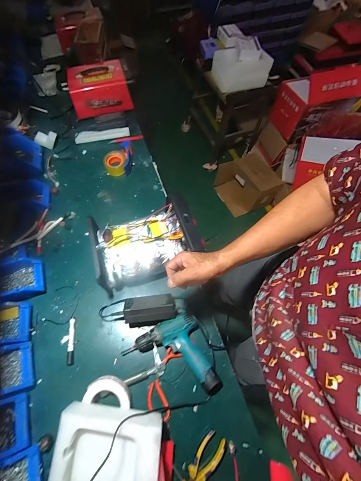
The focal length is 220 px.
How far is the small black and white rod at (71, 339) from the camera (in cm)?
65.3
